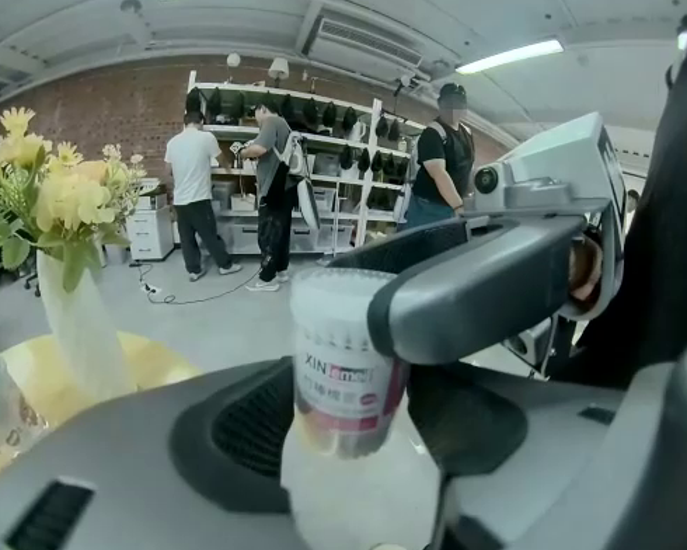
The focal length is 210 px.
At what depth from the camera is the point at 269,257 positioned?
177.1 centimetres

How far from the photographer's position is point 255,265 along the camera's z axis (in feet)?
7.47

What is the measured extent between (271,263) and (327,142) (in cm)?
141.0

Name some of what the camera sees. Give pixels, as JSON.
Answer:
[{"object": "swab container", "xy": [344, 371]}]

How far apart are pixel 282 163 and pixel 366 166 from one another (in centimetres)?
124.8

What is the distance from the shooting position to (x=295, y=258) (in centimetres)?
256.5

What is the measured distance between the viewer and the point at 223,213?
6.388 ft

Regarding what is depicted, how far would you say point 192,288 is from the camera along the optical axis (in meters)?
1.70

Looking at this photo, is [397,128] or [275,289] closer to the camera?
[275,289]

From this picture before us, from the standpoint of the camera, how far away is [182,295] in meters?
1.58

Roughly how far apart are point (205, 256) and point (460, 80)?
4.36m

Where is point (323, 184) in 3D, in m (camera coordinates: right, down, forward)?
(-0.242, -1.057, 2.329)

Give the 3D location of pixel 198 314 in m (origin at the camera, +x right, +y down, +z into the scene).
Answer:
(-1.087, 0.318, 1.418)

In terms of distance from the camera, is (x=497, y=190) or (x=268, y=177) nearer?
(x=497, y=190)

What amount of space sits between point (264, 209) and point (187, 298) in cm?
99.4

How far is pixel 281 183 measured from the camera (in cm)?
149.5

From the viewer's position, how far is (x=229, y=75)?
1.75m

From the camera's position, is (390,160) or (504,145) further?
(504,145)
